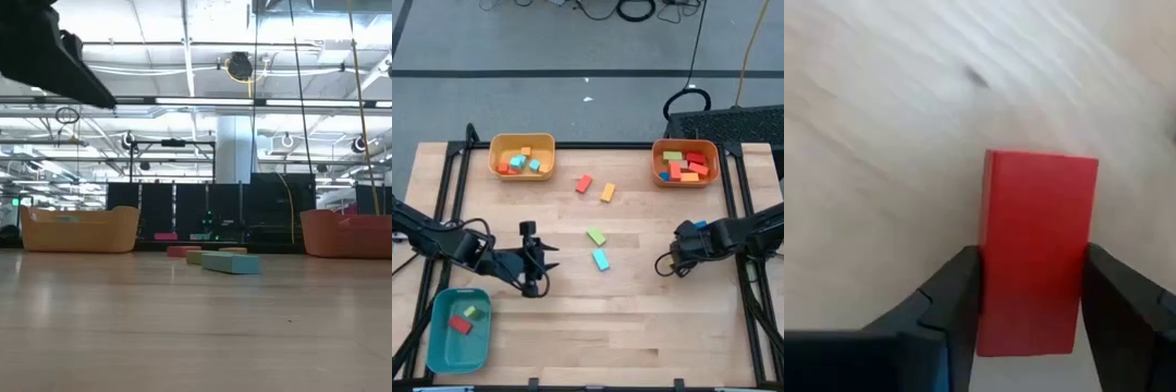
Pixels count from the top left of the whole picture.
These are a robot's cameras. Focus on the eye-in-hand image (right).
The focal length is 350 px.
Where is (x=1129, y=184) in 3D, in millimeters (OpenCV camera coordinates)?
(49, -4, 114)

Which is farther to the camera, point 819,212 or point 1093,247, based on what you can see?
point 819,212

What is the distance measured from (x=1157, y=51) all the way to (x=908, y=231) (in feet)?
0.32

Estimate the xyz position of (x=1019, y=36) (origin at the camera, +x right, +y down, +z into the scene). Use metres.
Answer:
(0.012, -0.049, 0.108)

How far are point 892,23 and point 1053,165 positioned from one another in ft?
0.22

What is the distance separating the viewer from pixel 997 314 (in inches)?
4.03

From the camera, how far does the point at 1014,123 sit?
4.43 inches

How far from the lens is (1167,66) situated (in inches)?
4.24

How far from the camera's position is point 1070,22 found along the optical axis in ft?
0.35

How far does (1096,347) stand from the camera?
0.09 metres

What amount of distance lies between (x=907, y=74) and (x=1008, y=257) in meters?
0.07

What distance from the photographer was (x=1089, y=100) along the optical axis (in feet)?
0.36

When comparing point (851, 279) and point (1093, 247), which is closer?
point (1093, 247)

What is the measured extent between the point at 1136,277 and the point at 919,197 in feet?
0.23

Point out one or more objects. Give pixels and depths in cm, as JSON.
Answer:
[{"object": "red block", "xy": [1037, 253], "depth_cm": 10.2}]

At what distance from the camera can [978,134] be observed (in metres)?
0.11

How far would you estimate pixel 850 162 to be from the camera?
0.12 m
